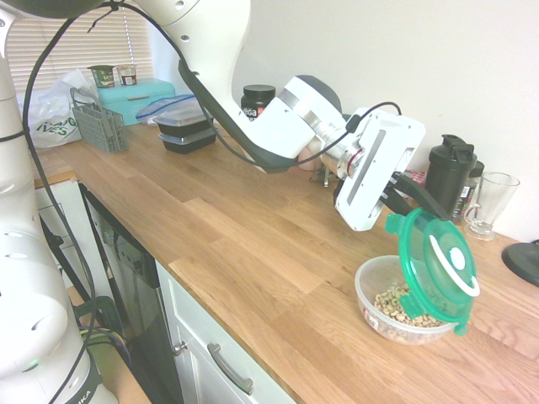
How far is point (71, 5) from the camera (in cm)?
24.4
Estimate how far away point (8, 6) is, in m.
0.273
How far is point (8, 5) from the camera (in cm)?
27.1
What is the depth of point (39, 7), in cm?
23.9
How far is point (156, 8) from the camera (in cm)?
34.8
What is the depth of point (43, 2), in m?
0.233
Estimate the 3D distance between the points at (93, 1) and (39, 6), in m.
0.037
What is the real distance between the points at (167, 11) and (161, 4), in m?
0.008
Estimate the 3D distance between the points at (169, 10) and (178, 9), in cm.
1.0
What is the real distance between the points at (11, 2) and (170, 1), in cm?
14.2
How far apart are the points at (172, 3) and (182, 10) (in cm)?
1.1
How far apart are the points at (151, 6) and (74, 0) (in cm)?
12.1
